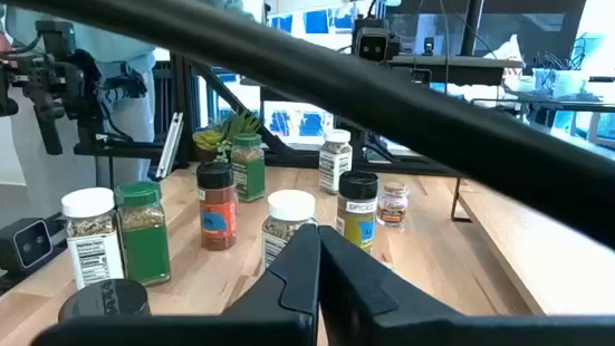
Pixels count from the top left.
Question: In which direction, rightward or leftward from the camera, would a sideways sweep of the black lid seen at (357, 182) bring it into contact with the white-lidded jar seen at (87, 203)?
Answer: Leftward

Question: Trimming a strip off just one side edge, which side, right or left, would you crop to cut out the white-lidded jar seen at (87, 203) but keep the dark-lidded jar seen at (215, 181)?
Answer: Left

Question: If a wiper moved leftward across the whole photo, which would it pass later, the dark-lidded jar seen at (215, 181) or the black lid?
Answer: The dark-lidded jar

